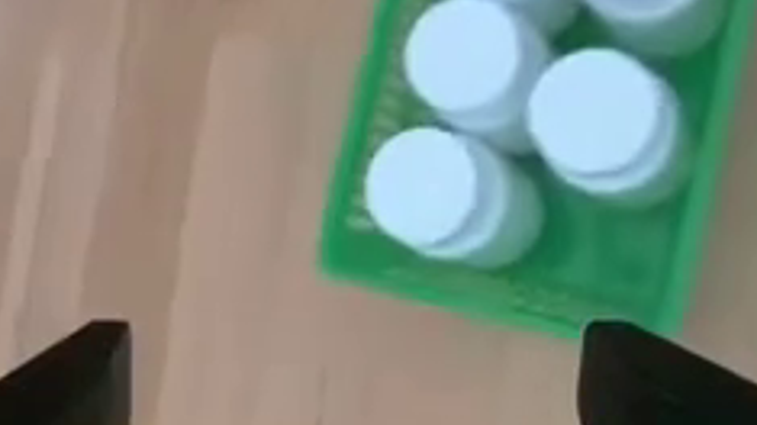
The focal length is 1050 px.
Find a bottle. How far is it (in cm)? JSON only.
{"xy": [452, 198], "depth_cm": 31.0}
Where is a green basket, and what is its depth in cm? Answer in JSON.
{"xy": [610, 268], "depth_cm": 34.9}
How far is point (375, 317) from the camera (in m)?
0.393
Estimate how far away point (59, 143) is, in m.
0.485
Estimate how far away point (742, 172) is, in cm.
33.6
